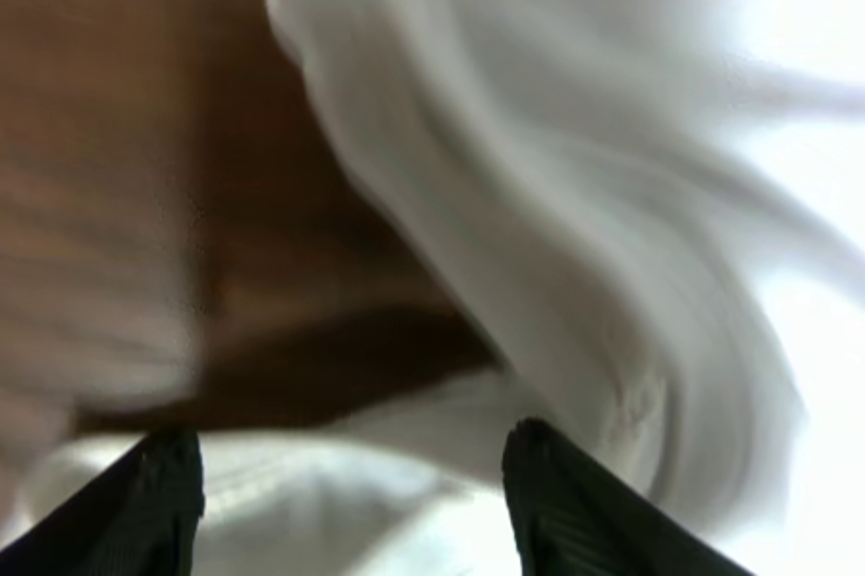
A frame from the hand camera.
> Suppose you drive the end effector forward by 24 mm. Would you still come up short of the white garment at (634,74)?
yep
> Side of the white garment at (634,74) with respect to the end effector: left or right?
right
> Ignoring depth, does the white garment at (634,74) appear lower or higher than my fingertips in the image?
higher
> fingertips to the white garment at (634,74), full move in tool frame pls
right 53 mm; up 47 mm; forward 47 mm
